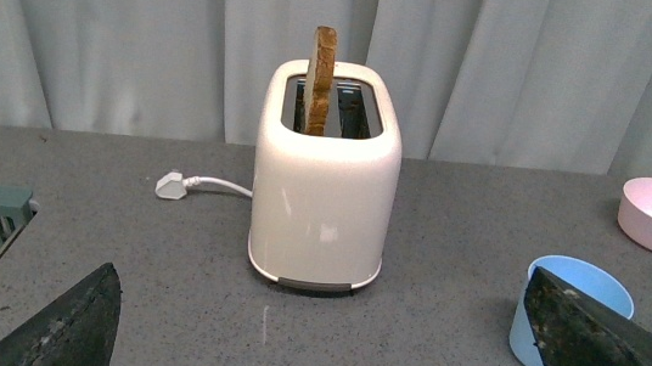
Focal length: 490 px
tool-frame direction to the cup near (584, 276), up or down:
down
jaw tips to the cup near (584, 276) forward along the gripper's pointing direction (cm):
25
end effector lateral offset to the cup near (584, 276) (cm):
right 26
